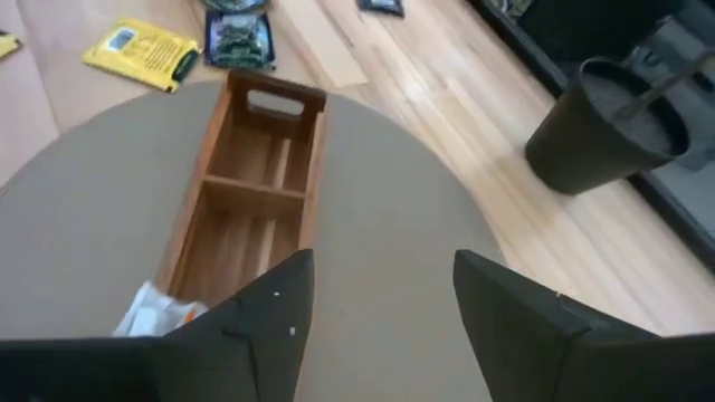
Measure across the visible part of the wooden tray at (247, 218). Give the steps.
Actual size ≈ 7.7 cm
Edge pixels: (194, 175), (314, 216)
Size in the image = sqrt((314 - 194)^2 + (216 - 175)^2) = 127 px
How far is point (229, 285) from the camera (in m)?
0.235
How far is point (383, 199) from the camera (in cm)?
31.2
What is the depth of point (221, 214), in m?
0.252
